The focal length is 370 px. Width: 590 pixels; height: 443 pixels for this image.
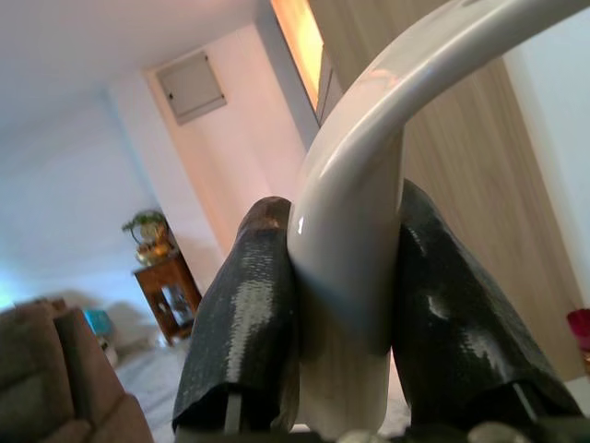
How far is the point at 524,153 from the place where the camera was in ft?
3.305

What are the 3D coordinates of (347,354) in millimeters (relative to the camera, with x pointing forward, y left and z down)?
(74, -10, 28)

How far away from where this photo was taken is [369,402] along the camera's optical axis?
8.5 cm

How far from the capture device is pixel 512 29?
0.277ft

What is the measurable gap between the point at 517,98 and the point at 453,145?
0.200m

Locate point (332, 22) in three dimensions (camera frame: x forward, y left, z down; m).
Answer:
(1.039, -0.101, -0.545)

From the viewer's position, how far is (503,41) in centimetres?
8.7

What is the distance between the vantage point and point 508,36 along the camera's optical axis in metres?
0.086

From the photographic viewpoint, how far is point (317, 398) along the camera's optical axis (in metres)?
0.081

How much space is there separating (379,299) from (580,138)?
1004 millimetres

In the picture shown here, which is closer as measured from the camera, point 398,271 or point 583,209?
point 398,271

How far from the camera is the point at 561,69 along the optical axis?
819 millimetres

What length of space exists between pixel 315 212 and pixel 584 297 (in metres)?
1.278

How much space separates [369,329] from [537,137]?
1.107m

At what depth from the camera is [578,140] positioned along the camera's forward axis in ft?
2.755

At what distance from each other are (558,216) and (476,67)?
113.1 centimetres

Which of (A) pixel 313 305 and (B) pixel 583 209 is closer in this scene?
(A) pixel 313 305

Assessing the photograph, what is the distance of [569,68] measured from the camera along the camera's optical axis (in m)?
0.802

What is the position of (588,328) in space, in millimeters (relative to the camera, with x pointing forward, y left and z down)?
(905, -714, 272)

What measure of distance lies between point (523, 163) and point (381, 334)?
1.129 m
